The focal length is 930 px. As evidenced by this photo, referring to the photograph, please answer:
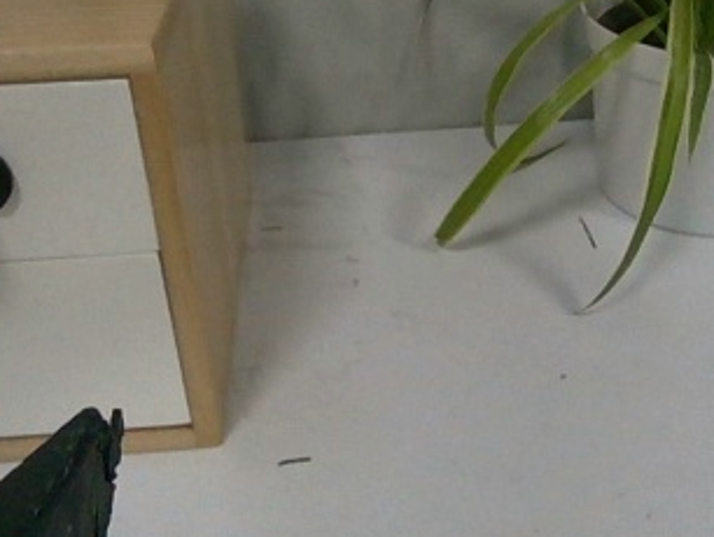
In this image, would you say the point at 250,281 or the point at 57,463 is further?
the point at 250,281

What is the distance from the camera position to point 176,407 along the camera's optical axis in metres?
0.45

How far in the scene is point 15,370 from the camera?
431 mm

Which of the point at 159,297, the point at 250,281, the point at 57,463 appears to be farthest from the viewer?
the point at 250,281

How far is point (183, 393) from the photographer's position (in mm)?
446

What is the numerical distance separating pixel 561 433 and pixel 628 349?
79mm

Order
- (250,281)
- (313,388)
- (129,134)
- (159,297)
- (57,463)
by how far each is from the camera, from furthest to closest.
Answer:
(250,281)
(313,388)
(159,297)
(129,134)
(57,463)

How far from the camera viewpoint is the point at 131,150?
367 mm

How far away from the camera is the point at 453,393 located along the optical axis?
19.42 inches

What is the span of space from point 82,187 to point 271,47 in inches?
13.45

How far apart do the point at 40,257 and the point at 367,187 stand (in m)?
0.32

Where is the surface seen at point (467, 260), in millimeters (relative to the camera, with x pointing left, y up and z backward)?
(-71, 6, -593)

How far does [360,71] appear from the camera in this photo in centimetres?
70.6

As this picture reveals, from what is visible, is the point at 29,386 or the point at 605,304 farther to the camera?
the point at 605,304

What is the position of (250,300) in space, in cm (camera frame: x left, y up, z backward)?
(6.4, -1.8, -56.7)

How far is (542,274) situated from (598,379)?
9.9 cm

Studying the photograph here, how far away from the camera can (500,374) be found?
504 mm

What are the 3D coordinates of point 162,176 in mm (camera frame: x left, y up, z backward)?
(78, 37, -375)

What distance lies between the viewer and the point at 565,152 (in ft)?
2.31

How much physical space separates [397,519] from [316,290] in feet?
0.60

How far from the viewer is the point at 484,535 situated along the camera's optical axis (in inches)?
16.36

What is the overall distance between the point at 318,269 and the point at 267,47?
19.5 cm
